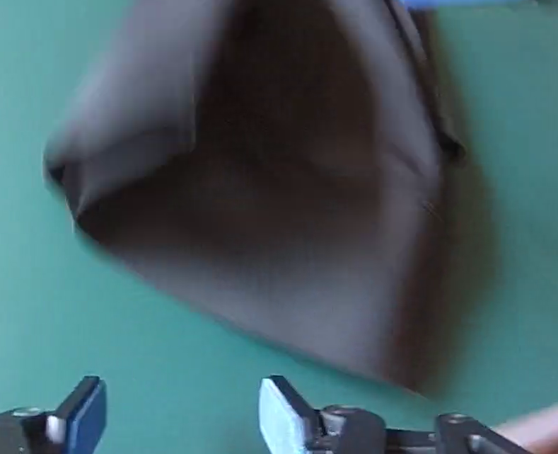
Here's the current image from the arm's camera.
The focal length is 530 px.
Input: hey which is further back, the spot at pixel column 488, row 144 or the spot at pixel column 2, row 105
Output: spot at pixel column 488, row 144
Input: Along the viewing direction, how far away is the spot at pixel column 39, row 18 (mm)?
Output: 190
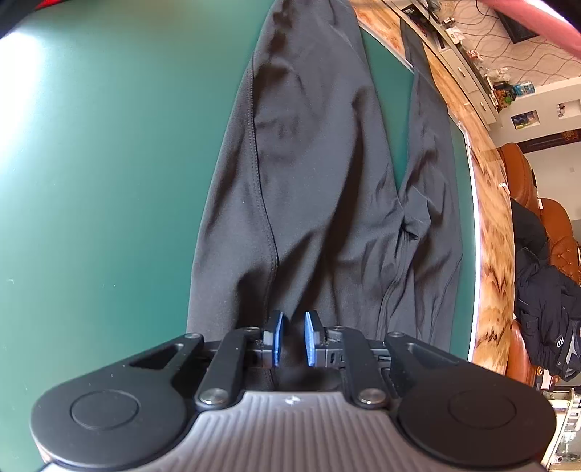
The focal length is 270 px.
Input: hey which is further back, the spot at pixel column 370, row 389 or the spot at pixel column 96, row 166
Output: spot at pixel column 96, row 166
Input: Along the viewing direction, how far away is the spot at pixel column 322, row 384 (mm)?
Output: 162
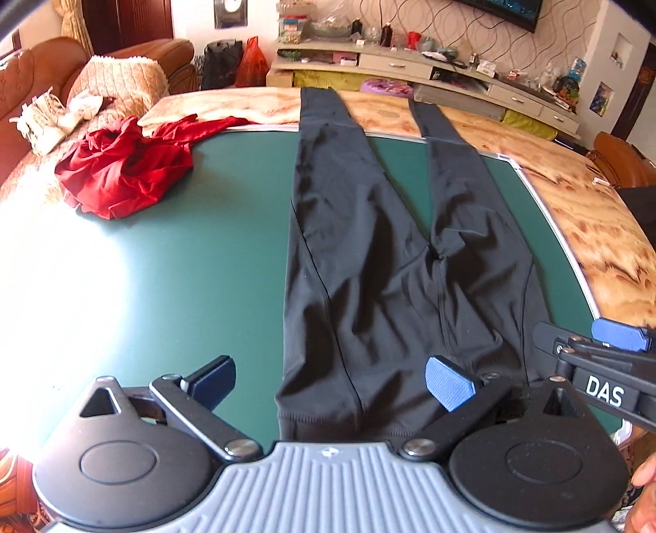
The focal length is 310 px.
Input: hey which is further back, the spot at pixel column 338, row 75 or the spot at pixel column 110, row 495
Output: spot at pixel column 338, row 75
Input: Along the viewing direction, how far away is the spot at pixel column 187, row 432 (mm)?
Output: 67
